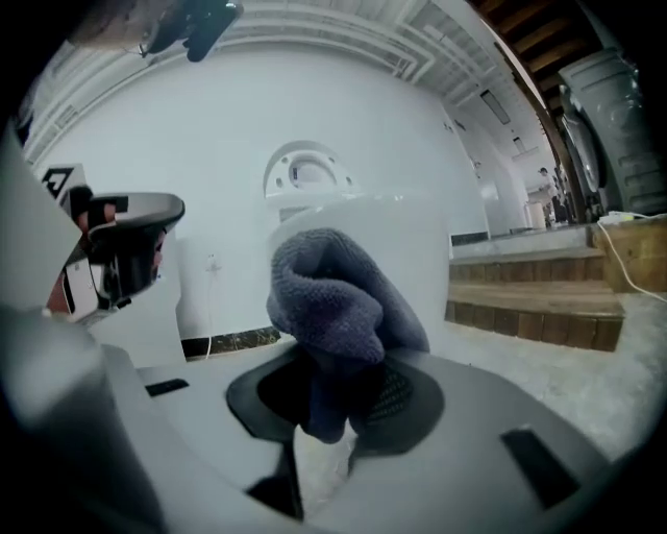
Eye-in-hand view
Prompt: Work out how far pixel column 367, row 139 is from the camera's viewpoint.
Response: 0.946 metres

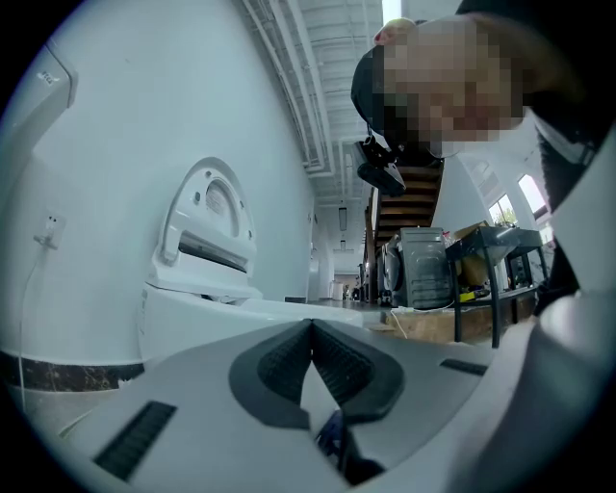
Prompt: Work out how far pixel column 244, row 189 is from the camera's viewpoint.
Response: 0.895 metres

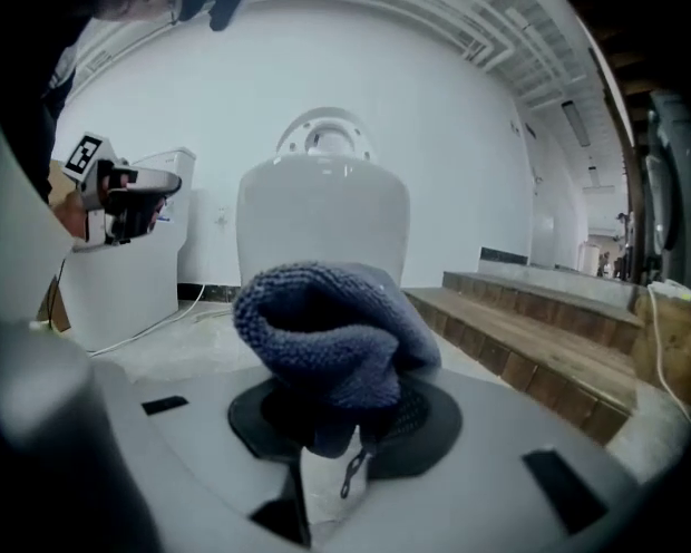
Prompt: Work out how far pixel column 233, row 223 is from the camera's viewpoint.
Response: 0.703 metres

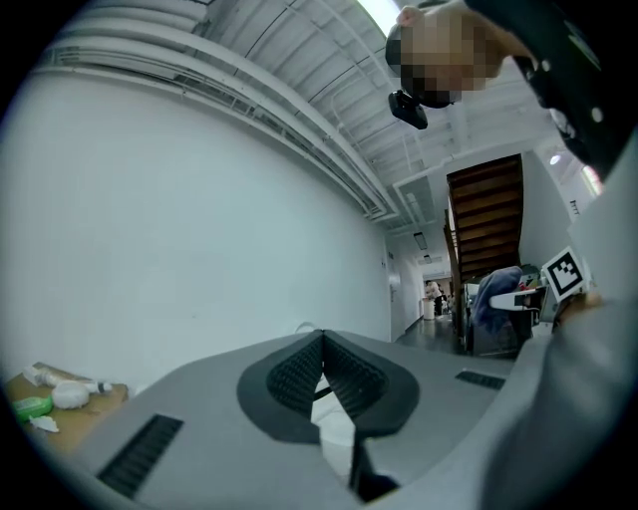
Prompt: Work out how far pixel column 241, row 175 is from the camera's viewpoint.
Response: 0.951 metres

